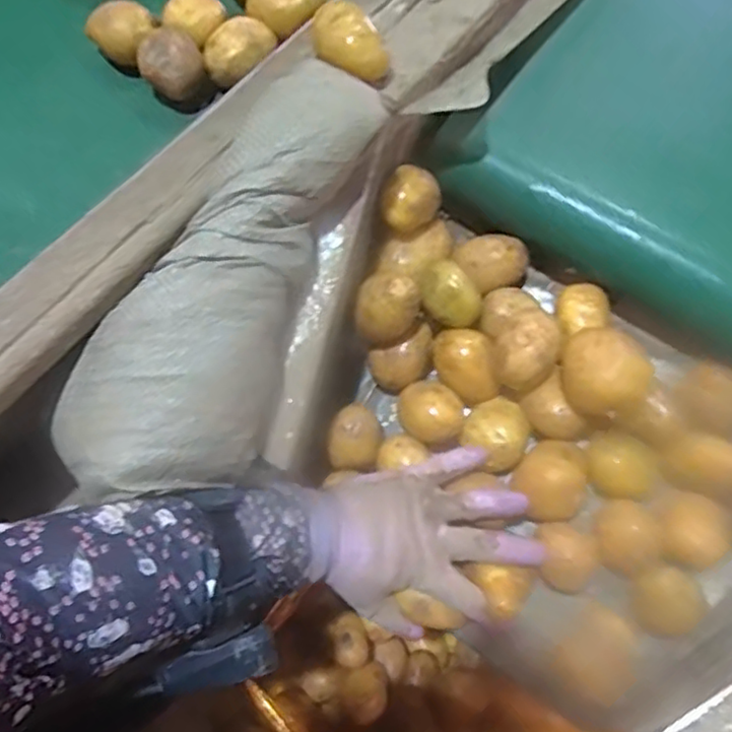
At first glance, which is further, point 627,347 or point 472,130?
point 472,130

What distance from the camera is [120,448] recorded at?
0.358 meters

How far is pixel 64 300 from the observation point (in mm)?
366

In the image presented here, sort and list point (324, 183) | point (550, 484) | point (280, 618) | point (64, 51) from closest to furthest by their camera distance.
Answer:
point (324, 183) < point (550, 484) < point (280, 618) < point (64, 51)

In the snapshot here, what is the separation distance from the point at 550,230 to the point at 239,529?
0.305 meters

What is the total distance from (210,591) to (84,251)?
7.98 inches

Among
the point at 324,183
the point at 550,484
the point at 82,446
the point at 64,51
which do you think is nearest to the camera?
the point at 82,446

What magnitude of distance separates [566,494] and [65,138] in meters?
0.634

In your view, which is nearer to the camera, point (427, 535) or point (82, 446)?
point (82, 446)

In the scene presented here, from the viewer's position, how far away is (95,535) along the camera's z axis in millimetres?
313

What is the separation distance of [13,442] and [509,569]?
1.077 ft

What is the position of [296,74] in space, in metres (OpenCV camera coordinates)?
(-0.043, -0.180, 0.418)

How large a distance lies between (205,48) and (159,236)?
0.187m

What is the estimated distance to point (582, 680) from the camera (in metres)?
0.449

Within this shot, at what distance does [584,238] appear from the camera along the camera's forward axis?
48.0cm

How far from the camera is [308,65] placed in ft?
1.385

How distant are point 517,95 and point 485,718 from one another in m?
0.522

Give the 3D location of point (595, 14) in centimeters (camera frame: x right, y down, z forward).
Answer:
(18.5, -28.4, 55.4)

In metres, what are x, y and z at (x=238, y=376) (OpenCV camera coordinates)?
(-0.073, 0.006, 0.374)

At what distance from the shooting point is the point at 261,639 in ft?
1.299

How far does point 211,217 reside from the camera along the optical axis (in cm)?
38.8

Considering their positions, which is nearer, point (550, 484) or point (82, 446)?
point (82, 446)

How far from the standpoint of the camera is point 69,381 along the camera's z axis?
37.8 cm
